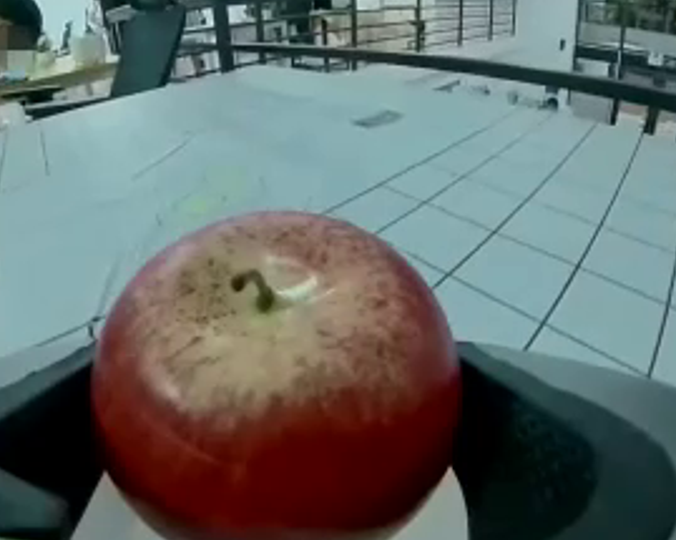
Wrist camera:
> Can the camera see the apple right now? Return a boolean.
True
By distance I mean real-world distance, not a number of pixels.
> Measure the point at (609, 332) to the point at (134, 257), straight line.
Roughly 0.326 m in a straight line.
